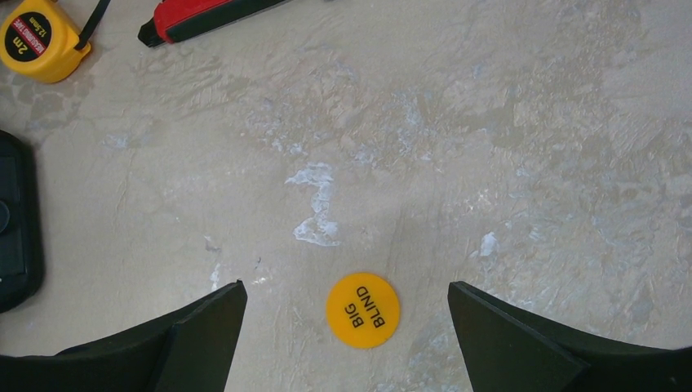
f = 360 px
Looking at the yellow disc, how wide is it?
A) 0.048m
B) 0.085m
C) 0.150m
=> A
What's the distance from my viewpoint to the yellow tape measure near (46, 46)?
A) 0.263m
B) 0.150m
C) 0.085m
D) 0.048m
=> A
